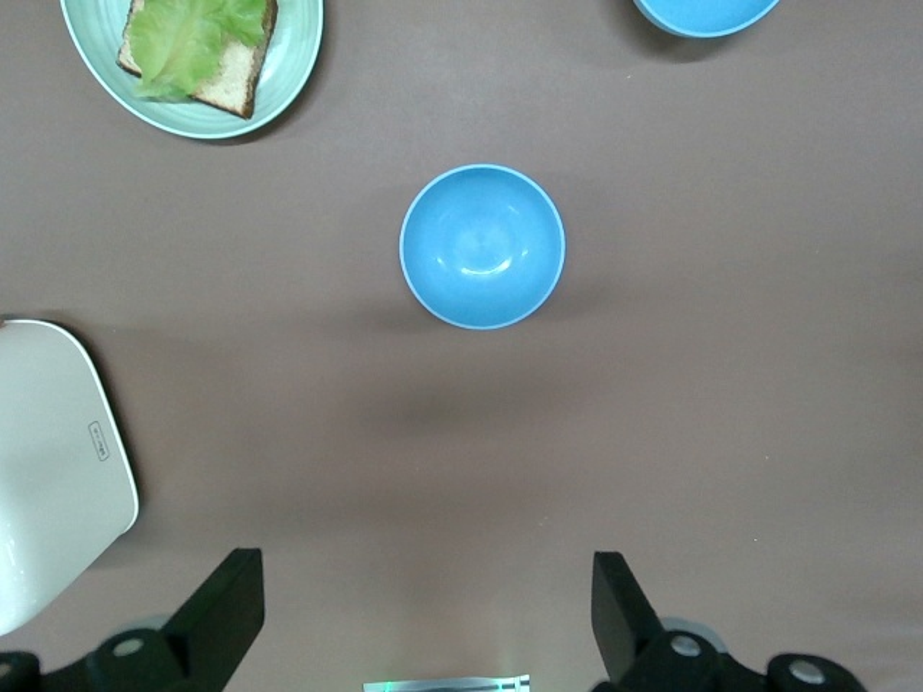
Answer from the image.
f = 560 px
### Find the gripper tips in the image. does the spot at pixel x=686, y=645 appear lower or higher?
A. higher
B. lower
B

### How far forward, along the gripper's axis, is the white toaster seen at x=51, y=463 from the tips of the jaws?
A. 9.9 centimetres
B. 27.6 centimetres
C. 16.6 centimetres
B

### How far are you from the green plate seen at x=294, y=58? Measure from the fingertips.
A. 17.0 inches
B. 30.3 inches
A

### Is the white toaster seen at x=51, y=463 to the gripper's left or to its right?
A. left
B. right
A

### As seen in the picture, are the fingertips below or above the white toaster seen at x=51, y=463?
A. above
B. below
B

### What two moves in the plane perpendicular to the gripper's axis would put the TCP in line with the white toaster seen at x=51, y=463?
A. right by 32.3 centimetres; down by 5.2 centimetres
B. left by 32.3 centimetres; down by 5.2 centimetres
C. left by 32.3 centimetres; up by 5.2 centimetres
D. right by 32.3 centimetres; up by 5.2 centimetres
B

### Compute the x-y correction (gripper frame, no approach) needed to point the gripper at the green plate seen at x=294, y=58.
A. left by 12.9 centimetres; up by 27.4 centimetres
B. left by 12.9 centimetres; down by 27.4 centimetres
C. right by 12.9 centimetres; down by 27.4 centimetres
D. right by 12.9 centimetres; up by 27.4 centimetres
A

